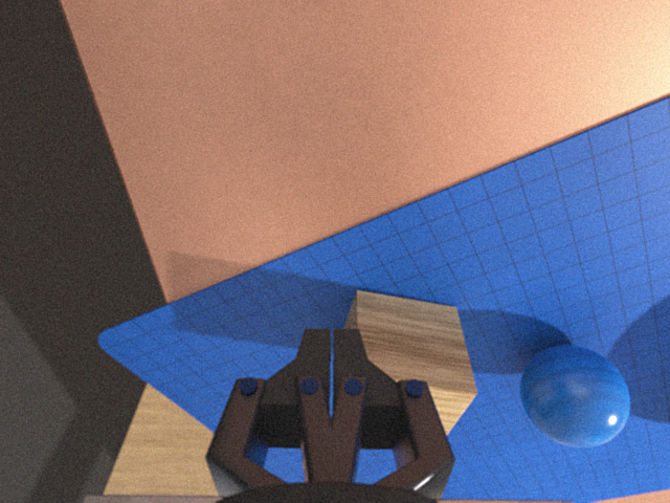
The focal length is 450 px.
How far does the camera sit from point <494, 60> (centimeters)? 13.3 cm
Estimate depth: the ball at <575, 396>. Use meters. 0.182 m
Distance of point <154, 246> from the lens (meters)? 0.181 m
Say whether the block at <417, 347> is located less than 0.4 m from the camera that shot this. yep
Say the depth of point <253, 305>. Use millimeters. 200 mm
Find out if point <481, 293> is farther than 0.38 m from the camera nope
